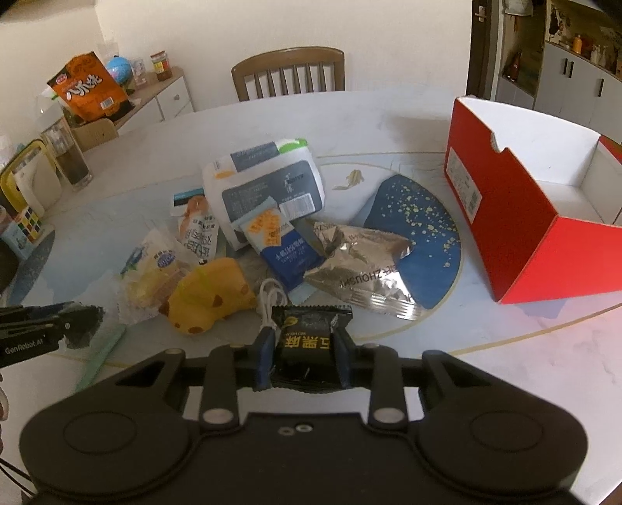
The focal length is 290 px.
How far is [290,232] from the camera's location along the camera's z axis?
25.7 cm

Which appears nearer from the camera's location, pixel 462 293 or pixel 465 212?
pixel 462 293

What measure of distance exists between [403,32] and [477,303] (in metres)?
1.226

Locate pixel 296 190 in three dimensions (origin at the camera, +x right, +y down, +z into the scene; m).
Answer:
(-0.008, -0.074, 0.278)

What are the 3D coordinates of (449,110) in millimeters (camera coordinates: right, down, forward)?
(294, -316, 474)

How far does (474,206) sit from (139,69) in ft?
4.552

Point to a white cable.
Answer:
(269, 297)

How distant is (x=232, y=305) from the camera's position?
0.710ft

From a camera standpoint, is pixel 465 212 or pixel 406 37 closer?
pixel 465 212

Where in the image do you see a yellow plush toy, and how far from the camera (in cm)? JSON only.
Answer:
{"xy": [210, 299], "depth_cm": 20.8}

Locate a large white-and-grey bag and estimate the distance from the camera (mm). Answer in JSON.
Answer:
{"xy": [268, 190], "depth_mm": 279}

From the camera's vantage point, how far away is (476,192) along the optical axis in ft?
0.823

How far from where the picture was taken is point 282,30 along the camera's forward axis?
0.880 metres

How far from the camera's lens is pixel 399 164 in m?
0.359

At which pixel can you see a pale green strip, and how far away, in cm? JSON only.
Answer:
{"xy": [103, 353], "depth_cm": 22.4}

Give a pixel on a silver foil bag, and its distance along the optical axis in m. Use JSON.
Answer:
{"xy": [361, 272], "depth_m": 0.208}

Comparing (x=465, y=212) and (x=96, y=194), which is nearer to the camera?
(x=465, y=212)

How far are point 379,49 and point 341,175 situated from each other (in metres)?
1.024

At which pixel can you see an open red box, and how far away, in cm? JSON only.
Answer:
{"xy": [517, 217], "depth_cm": 18.0}

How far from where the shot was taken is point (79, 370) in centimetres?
21.6

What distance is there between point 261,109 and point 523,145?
1.601 feet

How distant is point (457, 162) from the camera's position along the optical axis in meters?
0.287

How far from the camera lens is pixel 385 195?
0.320 m
